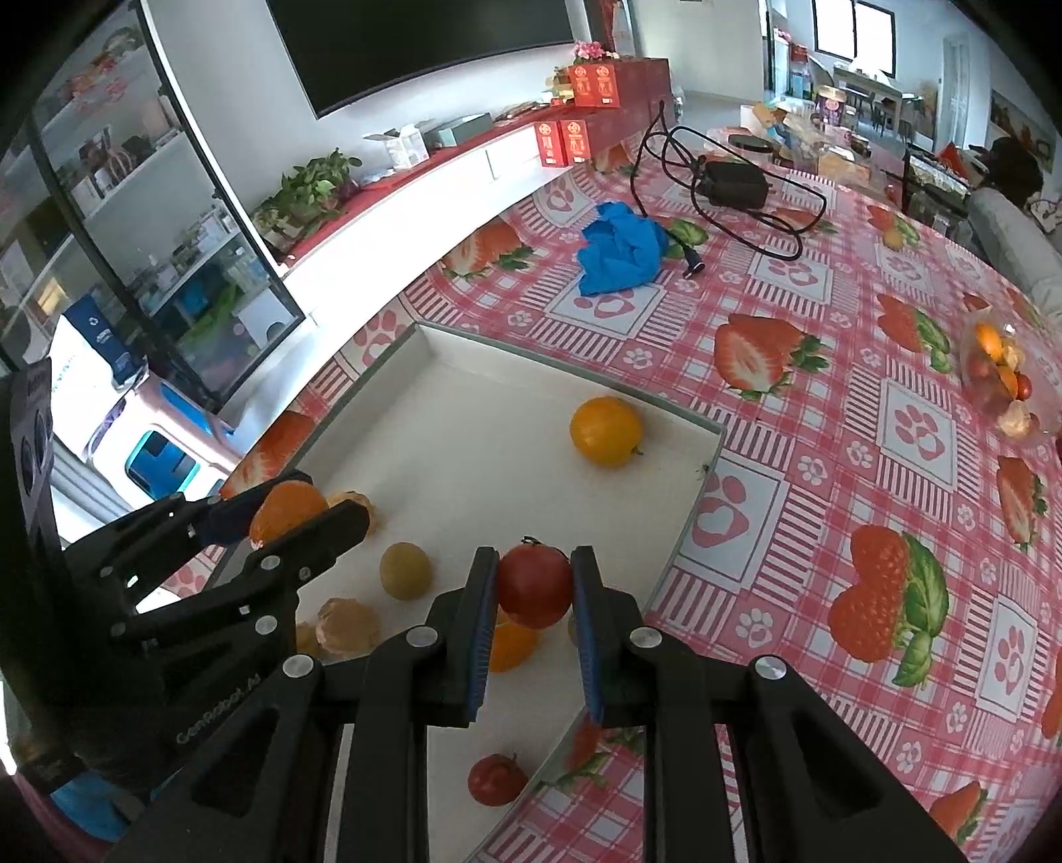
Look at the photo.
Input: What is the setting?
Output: It's a home living area with a table covered by a patterned cloth.
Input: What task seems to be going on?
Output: Grippers seem to be picking up or placing small round produce at a shallow box.
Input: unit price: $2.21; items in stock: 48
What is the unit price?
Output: The unit price is $2.21.
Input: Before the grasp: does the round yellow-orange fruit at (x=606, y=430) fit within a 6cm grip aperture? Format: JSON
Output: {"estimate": true}
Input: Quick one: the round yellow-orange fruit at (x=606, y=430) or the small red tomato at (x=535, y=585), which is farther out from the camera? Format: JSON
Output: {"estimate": "round yellow-orange fruit"}
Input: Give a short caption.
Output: Grippers handling small fruit over a tray
